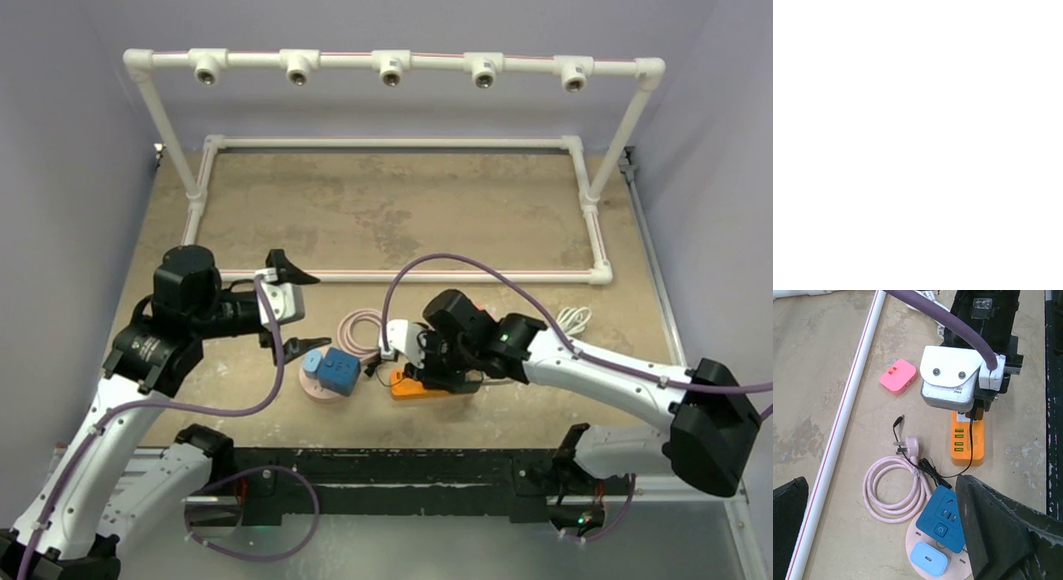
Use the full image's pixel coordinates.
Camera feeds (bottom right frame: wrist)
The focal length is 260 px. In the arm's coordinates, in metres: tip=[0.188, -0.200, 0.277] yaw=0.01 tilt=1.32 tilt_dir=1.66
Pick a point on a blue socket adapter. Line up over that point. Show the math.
Blue socket adapter: pixel (941, 515)
Where the gripper would land: (937, 523)
Gap right in the image ≈ 0.005 m
Gap up in the image ≈ 0.009 m
Image right, in the arm's axes = (cos(yaw), sin(yaw)) = (cos(0.01), sin(0.01)) = (1.000, 0.010)
Image up, in the arm's axes = (-sin(yaw), cos(yaw)) = (-0.010, 1.000)
Move = gap right × image right + gap up × image up = 0.005 × (1.000, 0.010) + 0.009 × (-0.010, 1.000) = (0.005, 0.009) m
New position = tip + move = (0.188, -0.200) + (0.005, 0.009) = (0.193, -0.191) m
Distance to move = √(0.005² + 0.009²) = 0.010 m
Lined up already (within 0.02 m)? 0.010 < 0.02, so yes
